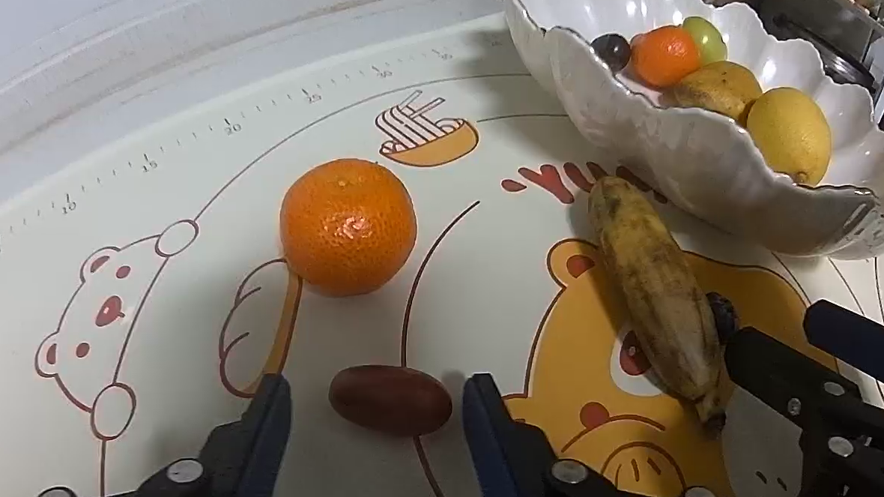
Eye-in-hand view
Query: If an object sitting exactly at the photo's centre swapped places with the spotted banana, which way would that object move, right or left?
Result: right
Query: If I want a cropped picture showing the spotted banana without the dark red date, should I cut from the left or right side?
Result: left
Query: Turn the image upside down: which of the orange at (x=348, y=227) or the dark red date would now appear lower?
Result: the orange
